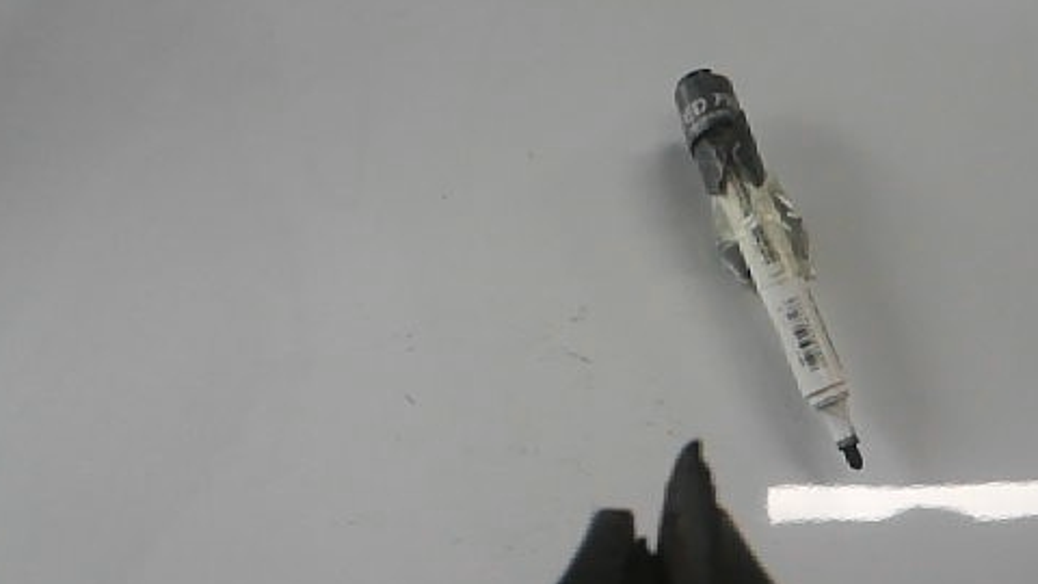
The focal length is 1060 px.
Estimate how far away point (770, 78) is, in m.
0.372
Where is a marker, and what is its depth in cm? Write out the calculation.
Pixel: (762, 239)
Edges: (712, 72), (809, 402)
Apparent size = sqrt((809 - 712)**2 + (402 - 72)**2) = 344 px
Actual size ~ 11.0 cm
Distance from the camera = focal length * actual size / apparent size = 1060 * 11.0 / 344 = 33.9 cm
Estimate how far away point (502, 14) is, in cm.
37.9
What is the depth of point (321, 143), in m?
0.370
